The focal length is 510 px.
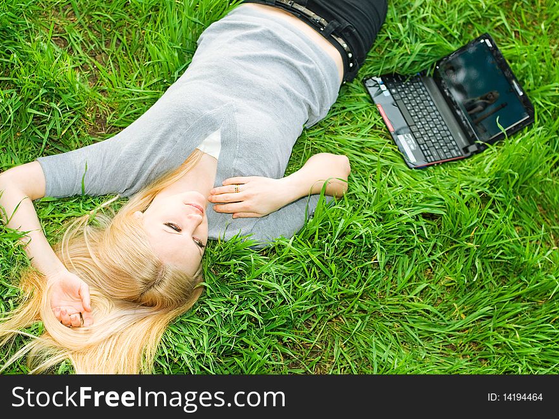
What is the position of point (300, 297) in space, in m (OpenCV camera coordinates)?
(0.10, 0.41, 2.40)

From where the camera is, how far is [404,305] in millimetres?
2638

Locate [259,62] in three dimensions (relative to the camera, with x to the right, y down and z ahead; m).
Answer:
(-0.10, -0.73, 2.54)

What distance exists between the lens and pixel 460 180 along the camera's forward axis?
2814 mm

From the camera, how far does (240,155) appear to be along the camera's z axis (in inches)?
93.2

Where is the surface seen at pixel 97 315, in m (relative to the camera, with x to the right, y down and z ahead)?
(-0.77, 0.45, 2.17)

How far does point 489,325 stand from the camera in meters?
2.61

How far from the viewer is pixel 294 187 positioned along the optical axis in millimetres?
2457

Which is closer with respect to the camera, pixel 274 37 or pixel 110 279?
pixel 110 279

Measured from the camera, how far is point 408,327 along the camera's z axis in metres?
2.61

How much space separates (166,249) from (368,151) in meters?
1.33

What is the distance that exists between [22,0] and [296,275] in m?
2.00

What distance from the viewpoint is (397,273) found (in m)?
2.66

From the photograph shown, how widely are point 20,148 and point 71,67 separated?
50 centimetres

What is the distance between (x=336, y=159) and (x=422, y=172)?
21.1 inches

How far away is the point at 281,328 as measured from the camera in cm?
245

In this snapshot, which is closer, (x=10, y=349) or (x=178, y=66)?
(x=10, y=349)

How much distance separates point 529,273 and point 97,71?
2.54 metres

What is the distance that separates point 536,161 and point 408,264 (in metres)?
0.92

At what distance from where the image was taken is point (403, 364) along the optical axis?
2.44 m
